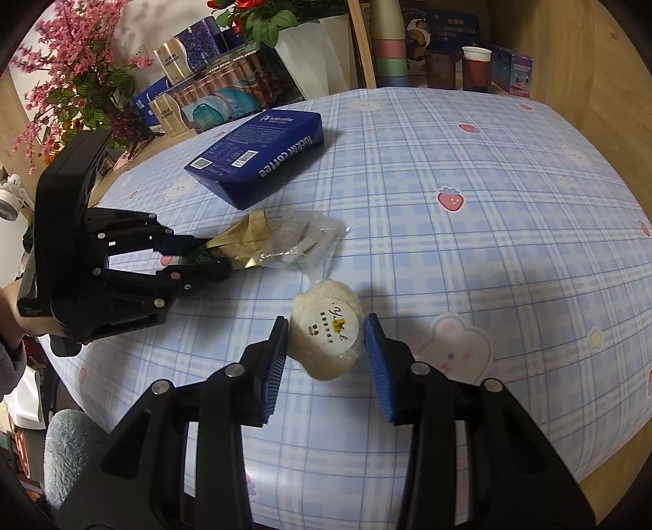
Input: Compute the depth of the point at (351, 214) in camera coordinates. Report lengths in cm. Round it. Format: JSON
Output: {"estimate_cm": 21}
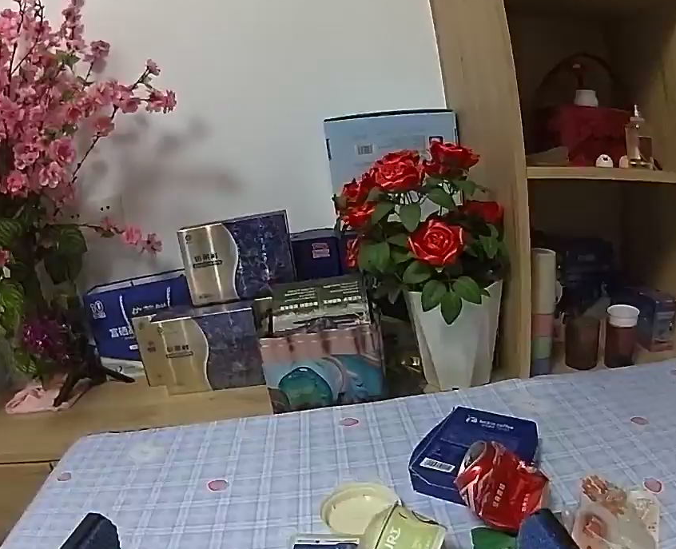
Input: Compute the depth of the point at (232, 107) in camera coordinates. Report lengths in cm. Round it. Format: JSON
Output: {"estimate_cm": 105}
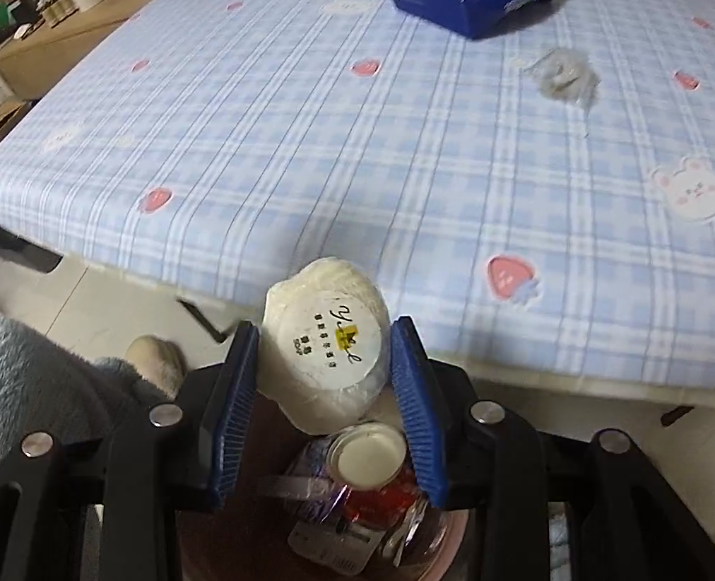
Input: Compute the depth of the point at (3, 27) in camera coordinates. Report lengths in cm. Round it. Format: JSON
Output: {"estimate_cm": 109}
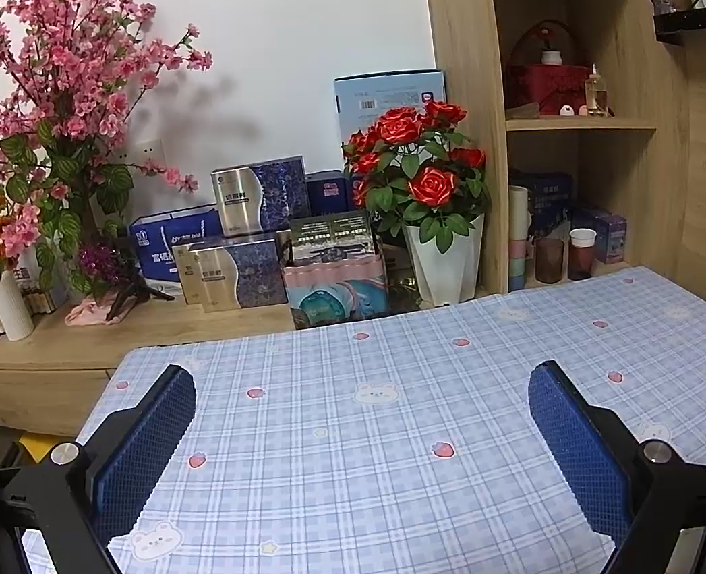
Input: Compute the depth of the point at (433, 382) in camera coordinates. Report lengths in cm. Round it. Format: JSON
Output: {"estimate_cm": 62}
